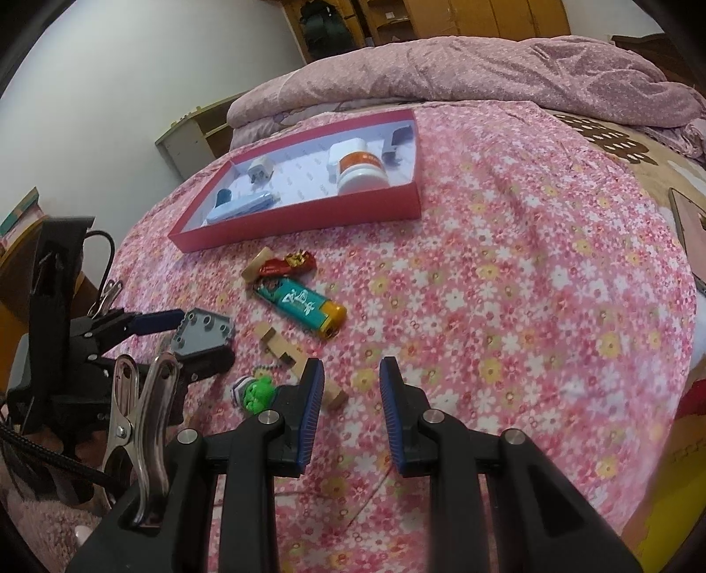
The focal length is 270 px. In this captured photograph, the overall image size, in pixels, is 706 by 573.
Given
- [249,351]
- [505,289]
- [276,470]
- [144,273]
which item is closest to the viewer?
[276,470]

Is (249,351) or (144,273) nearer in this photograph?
(249,351)

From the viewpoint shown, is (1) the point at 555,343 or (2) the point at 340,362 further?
(2) the point at 340,362

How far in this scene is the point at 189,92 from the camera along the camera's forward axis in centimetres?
123.8

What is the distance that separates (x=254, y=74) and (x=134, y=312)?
2.69 m

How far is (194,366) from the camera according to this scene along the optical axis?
14.4 cm

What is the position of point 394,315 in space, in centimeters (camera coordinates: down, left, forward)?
(1.1, -2.4, 15.7)

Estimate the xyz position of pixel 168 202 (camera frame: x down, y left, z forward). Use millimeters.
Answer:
(-208, 410, 477)

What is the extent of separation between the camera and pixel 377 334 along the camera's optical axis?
15.4cm

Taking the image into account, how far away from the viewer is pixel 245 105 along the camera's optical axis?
0.74m

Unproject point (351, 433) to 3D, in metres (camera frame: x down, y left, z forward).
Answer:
(0.070, 0.001, 0.127)

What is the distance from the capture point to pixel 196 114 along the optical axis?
105.0 centimetres

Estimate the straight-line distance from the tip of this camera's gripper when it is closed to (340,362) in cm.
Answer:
2.4

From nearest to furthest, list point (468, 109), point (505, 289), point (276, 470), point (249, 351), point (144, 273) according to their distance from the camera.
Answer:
point (276, 470) → point (505, 289) → point (249, 351) → point (144, 273) → point (468, 109)

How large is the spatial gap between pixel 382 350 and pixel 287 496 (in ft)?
0.33

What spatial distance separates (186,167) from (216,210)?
1.56 metres

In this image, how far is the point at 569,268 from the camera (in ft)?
0.38

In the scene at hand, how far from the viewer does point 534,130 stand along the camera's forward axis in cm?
25.7

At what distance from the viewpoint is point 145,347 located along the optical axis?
0.22 meters

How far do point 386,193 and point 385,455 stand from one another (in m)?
0.16

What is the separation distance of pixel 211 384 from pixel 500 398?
0.18m

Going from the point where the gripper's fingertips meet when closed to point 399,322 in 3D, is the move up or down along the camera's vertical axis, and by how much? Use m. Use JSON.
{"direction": "up", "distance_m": 0.022}

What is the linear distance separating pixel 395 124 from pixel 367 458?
32.5 cm

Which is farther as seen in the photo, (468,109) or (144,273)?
(468,109)

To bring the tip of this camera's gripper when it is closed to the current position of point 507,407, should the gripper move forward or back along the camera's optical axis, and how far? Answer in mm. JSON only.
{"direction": "back", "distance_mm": 22}

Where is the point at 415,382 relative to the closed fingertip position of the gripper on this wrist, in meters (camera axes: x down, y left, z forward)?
(0.007, -0.031, 0.002)

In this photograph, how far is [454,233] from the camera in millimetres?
173
